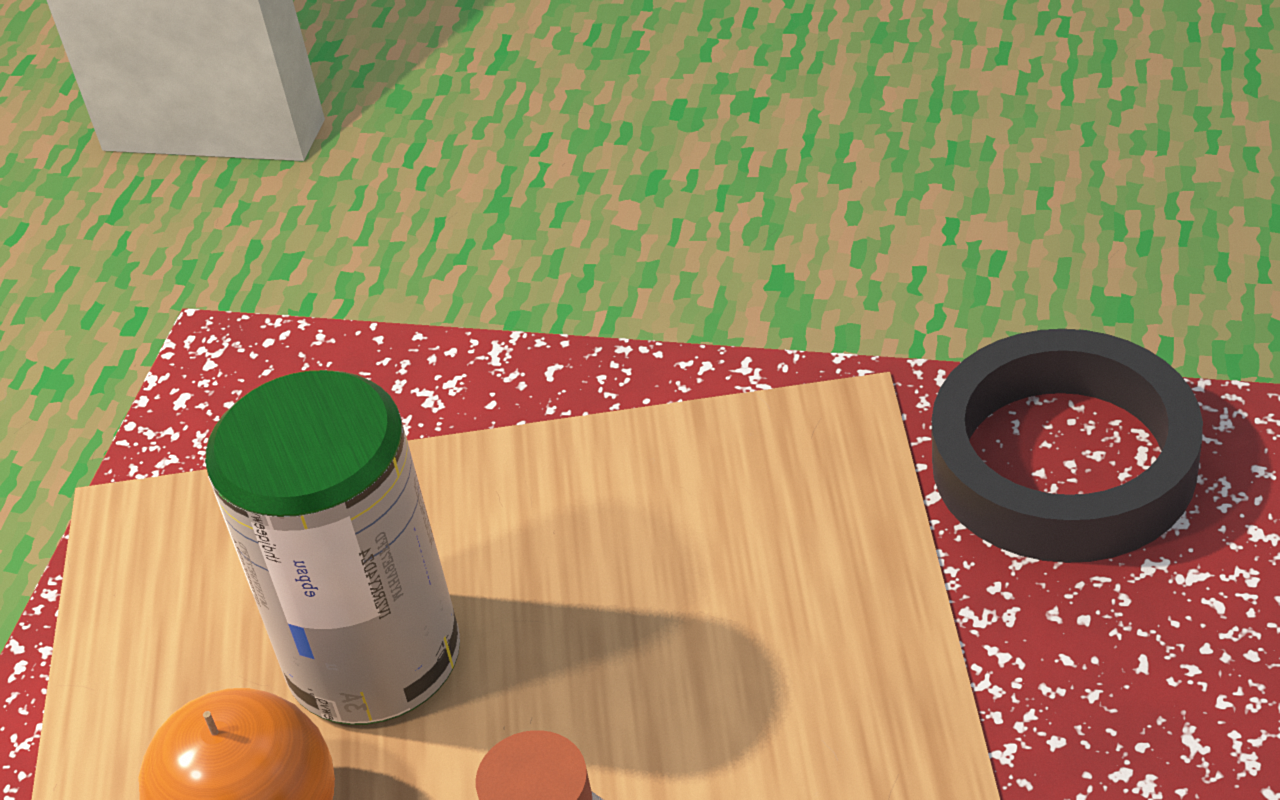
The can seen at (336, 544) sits 0.7 m from the camera.
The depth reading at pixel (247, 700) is 0.7 m.
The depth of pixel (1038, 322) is 2.2 m.
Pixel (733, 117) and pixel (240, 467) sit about 1.9 m from each other.
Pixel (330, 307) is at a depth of 2.3 m.
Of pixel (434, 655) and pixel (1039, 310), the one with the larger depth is pixel (1039, 310).
